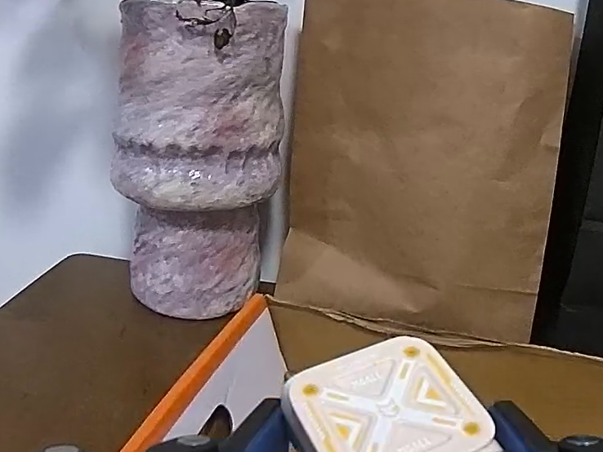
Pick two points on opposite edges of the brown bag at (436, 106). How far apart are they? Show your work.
Physical span ≈ 20.3 cm
Edge pixels: (296, 88), (561, 123)
Span in pixels = √((561 - 296)² + (123 - 88)²) = 267 px
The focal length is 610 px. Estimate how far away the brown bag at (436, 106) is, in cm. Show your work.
Depth = focal length · physical span / span in pixels = 610 · 20.3 / 267 = 46.4 cm
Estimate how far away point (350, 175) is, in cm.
45.8
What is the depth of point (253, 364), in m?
0.33
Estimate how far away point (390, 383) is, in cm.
13.9
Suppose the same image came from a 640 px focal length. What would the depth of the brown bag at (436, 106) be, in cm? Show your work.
Depth = focal length · physical span / span in pixels = 640 · 20.3 / 267 = 48.7 cm
